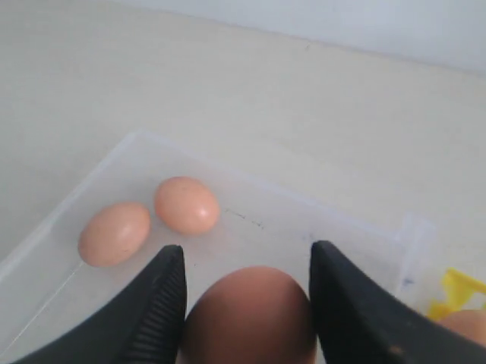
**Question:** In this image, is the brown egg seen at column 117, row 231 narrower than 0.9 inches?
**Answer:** no

